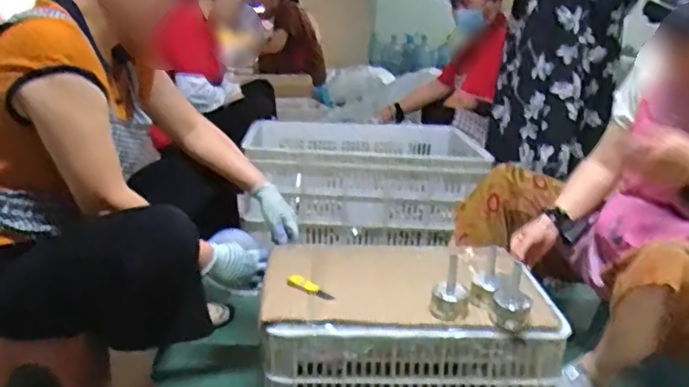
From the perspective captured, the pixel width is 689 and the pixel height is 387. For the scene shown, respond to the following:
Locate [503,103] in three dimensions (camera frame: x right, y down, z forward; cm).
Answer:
(46.6, -26.5, 179.8)

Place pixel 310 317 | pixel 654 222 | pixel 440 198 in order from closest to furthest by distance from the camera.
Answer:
1. pixel 310 317
2. pixel 654 222
3. pixel 440 198

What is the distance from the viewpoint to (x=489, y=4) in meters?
2.232

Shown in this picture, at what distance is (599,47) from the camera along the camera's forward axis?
1609mm

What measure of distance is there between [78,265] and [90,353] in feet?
0.613

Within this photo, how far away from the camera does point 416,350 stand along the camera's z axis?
1.038 m

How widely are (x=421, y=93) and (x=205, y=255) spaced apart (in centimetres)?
155.8

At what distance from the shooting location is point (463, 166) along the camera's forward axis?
1664mm

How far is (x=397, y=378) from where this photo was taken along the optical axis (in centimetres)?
104.7

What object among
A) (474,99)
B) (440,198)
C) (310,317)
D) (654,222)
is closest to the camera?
(310,317)

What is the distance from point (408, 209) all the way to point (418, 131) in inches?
18.05

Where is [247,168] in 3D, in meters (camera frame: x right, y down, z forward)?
(-0.223, -0.058, 1.395)

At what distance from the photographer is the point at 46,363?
1.135 metres

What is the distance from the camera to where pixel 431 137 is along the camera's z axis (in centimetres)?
206.8

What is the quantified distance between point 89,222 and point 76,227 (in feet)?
0.089

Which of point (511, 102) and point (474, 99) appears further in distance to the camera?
point (474, 99)

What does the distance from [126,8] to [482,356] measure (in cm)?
90.0

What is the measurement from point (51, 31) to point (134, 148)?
244mm

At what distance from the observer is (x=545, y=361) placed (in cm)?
104.4

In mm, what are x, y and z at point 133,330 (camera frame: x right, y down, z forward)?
(-390, 254, 1129)

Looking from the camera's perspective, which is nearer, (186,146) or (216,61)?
(186,146)

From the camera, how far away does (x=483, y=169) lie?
1.650 meters

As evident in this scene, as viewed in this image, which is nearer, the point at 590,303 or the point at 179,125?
the point at 179,125
